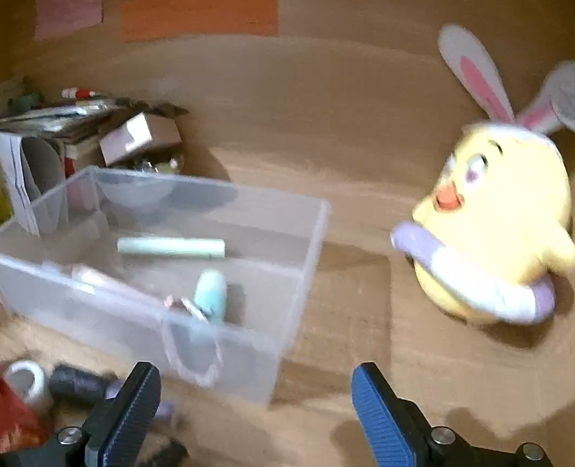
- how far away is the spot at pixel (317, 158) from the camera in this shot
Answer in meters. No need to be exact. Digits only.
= 0.38
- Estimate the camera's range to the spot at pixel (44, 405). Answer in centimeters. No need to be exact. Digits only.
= 15
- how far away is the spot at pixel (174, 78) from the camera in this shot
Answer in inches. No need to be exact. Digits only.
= 15
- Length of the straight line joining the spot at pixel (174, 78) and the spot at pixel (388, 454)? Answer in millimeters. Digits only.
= 423
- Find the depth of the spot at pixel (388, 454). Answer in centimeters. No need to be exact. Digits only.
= 7
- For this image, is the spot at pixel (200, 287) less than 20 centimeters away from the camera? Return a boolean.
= false
